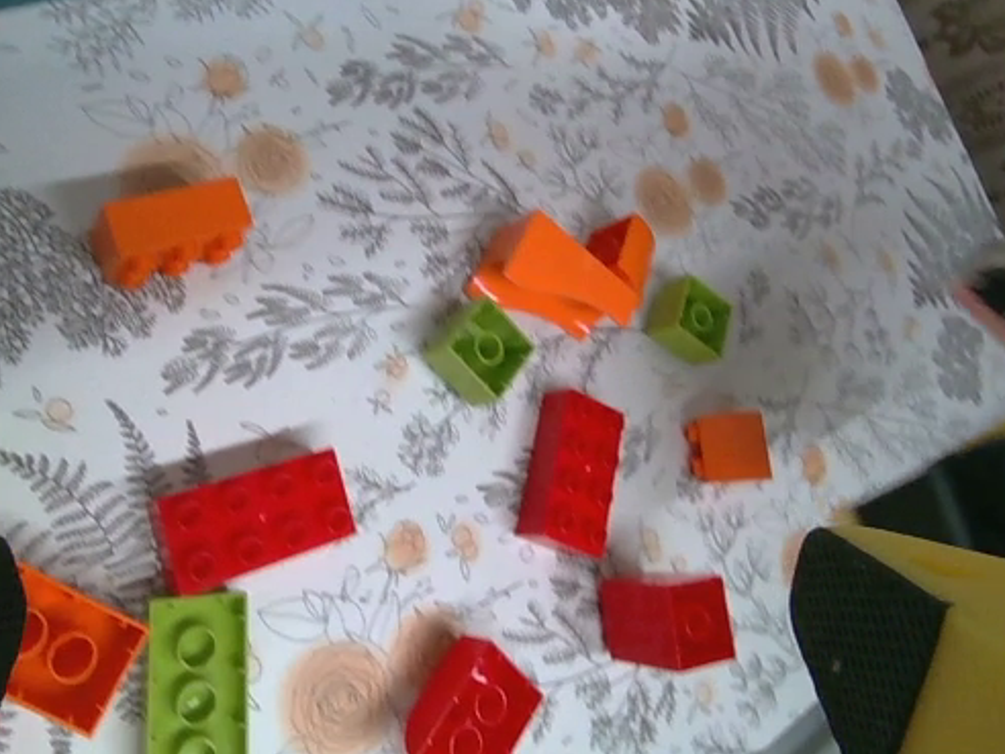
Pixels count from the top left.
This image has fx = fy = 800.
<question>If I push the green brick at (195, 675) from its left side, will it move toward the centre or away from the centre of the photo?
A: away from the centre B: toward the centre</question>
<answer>B</answer>
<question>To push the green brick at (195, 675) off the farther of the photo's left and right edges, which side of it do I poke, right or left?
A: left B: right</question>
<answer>A</answer>
